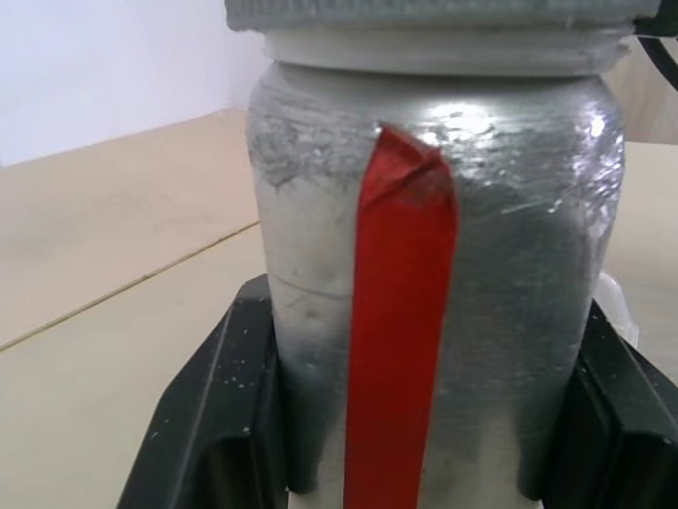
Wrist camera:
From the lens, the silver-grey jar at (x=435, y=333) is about six centimetres away.
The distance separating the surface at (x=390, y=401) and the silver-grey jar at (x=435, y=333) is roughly one centimetre.
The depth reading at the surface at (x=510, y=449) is seven centimetres.
